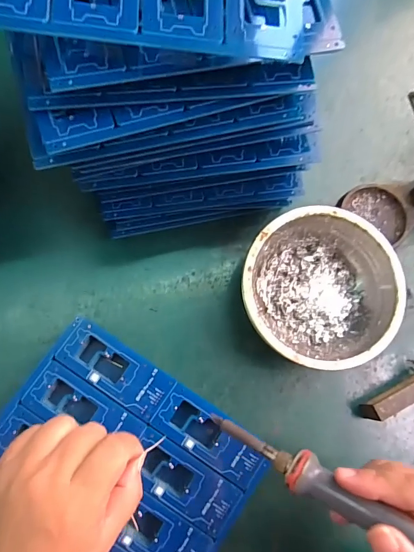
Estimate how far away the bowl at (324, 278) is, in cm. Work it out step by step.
Opposite edges: (327, 206), (328, 371)
True span ≈ 13.9 cm
Apparent span = sqrt((328 - 327)^2 + (371 - 206)^2) = 165 px
Focal length ≈ 360 px
Distance = focal length * true span / apparent span = 360 * 13.9 / 165 = 30.3 cm
